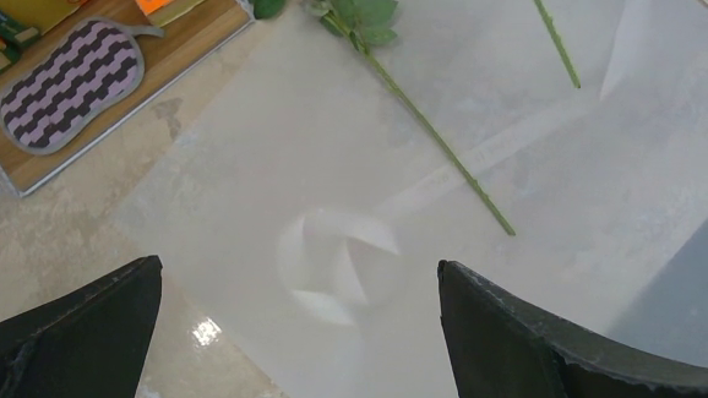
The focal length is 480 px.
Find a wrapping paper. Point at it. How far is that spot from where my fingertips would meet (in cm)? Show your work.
Where the fingertips would meet: at (297, 269), depth ≈ 14.8 cm
Wrapping paper: at (304, 211), depth ≈ 46.8 cm
Ahead = object depth - fingertip depth = 46.8 - 14.8 = 32.0 cm
Right of the fingertips ≈ -1.1 cm
Down from the fingertips ≈ -0.4 cm
Distance = sqrt(ahead^2 + right^2 + down^2) = sqrt(32.0^2 + (-1.1)^2 + (-0.4)^2) = 32.0 cm
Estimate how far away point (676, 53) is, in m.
0.48
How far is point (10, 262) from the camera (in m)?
0.47
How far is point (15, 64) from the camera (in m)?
0.49
